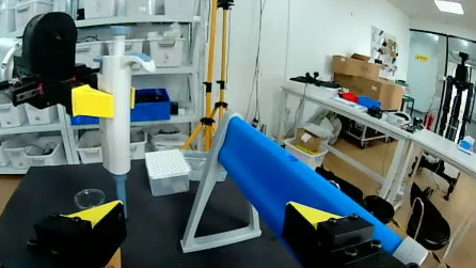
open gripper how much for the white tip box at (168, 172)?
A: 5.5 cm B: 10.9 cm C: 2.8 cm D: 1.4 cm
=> B: 10.9 cm
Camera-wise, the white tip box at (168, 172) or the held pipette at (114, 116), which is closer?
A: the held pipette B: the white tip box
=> A: the held pipette
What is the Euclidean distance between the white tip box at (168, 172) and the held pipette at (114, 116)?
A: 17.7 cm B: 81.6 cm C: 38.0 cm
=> C: 38.0 cm
